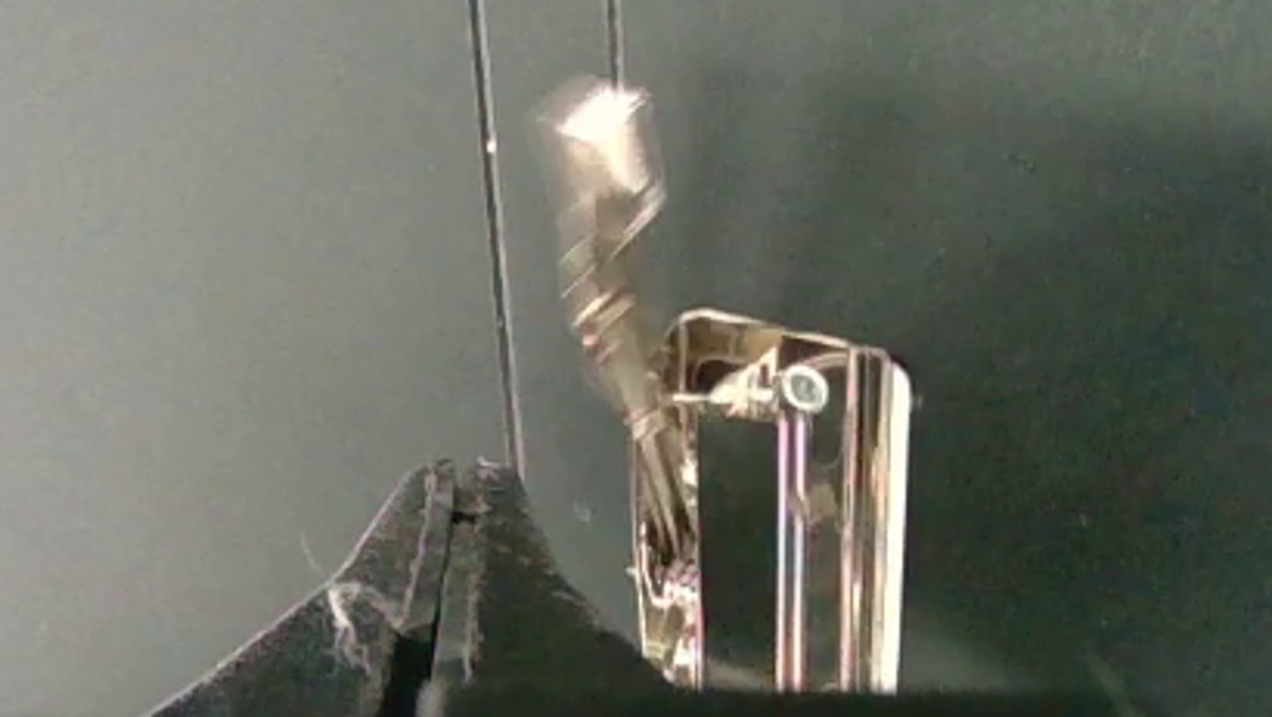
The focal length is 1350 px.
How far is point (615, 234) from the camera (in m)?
0.156
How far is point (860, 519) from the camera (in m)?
0.147
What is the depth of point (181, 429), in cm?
23.1
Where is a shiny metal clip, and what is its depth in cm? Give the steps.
Location: (730, 370)
Edge pixels: (622, 413), (885, 354)
Apparent size = √((885 - 622)² + (413 - 354)²) = 270 px
True size ≈ 3.2 cm
Distance from the camera = focal length · true size / apparent size = 1350 · 3.2 / 270 = 16.0 cm
